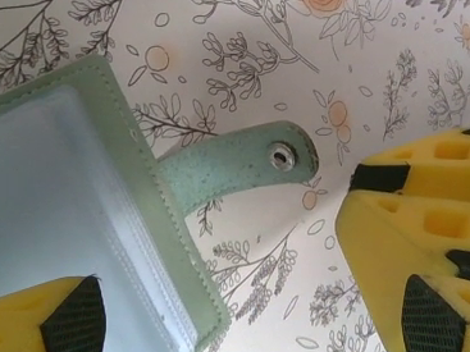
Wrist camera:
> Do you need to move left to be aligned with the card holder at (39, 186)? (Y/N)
Y.
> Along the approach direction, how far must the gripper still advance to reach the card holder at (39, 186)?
Roughly 42 millimetres.
